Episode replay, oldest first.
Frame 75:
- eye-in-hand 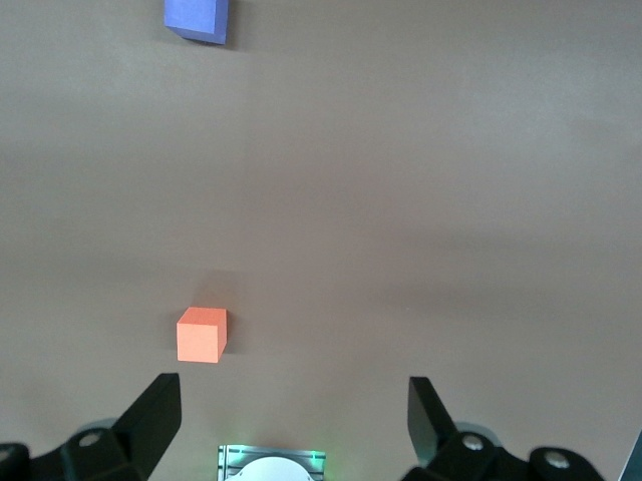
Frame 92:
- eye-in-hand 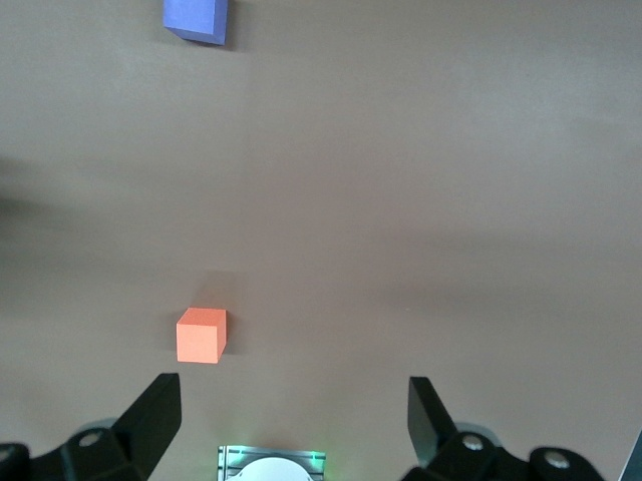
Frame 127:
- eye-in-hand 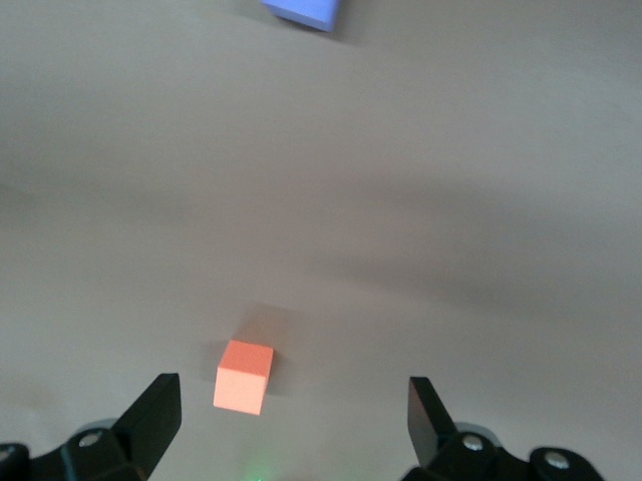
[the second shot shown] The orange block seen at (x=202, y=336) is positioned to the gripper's left.
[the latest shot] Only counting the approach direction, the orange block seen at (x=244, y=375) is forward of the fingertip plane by 298 mm.
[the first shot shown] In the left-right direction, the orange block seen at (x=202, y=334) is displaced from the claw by 165 mm left.
